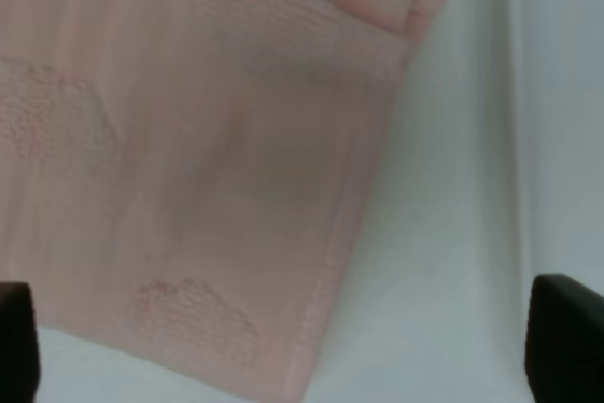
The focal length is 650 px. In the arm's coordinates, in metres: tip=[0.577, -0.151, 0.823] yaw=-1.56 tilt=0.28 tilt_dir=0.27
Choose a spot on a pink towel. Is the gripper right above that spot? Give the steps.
Pink towel: at (151, 134)
Where the gripper would land: (279, 237)
Gap right in the image ≈ -0.033 m
Gap up in the image ≈ 0.026 m
Image right, in the arm's axes = (cos(yaw), sin(yaw)) = (cos(-1.56), sin(-1.56)) = (0.011, -1.000)
Image up, in the arm's axes = (-sin(yaw), cos(yaw)) = (1.000, 0.011)
Move = gap right × image right + gap up × image up = -0.033 × (0.011, -1.000) + 0.026 × (1.000, 0.011) = (0.026, 0.033) m
Target = tip + move = (0.577, -0.151) + (0.026, 0.033) = (0.603, -0.118) m
Length of the move = √(0.026² + 0.033²) = 0.042 m
Lined up (within 0.02 m)? 0.042 ≥ 0.02, so no
